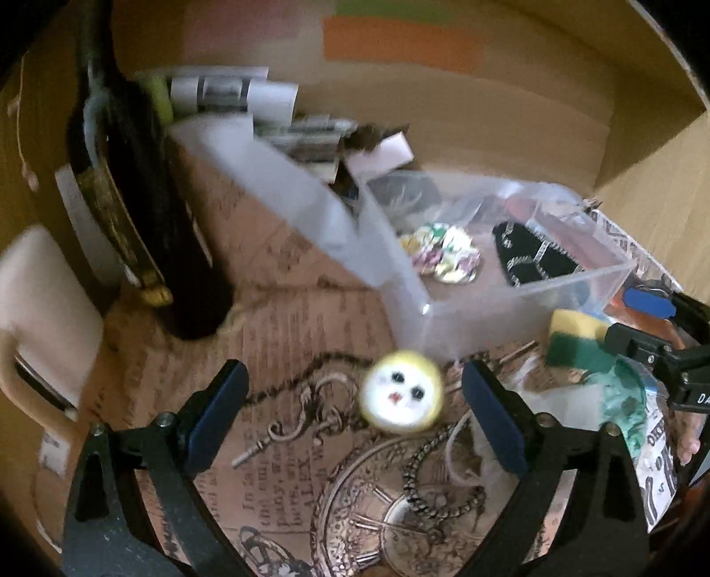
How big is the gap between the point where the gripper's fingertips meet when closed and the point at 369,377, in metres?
0.02

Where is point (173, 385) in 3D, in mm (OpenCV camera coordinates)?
(-138, 75, 164)

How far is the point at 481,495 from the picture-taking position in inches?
4.27

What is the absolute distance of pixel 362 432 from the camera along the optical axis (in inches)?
5.77

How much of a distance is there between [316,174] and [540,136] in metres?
0.36

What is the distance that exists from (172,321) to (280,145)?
0.17 meters

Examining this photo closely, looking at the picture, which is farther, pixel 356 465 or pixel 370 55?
pixel 370 55

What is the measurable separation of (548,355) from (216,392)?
0.22 m

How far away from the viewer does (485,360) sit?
18.0cm

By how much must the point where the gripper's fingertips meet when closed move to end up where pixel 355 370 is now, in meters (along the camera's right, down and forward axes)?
(0.001, 0.021, 0.048)

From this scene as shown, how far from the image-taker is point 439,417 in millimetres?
153

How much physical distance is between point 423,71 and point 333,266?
0.28 metres

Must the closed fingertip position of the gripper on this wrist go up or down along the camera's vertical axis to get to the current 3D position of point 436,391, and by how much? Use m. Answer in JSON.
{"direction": "down", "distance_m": 0.022}

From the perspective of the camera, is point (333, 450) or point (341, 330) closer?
point (333, 450)

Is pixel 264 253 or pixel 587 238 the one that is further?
pixel 587 238

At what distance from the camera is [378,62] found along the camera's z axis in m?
0.25

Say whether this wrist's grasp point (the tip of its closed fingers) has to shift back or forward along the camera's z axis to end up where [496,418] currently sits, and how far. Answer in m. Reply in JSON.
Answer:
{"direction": "back", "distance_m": 0.058}

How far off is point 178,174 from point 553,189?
1.766 ft

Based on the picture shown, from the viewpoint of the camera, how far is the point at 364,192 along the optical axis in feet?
0.67

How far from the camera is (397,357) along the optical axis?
0.480ft

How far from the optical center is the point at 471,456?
0.423 ft

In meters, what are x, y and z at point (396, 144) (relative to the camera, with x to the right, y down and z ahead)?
(0.045, -0.154, 0.265)

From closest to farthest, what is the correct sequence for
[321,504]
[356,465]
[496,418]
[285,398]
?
1. [496,418]
2. [321,504]
3. [356,465]
4. [285,398]

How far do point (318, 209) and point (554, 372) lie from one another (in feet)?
0.81

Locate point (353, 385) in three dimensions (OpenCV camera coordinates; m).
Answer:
(-0.001, 0.064, 0.171)

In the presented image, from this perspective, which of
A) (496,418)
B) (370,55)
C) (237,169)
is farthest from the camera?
(370,55)

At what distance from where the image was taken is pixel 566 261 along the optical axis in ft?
0.71
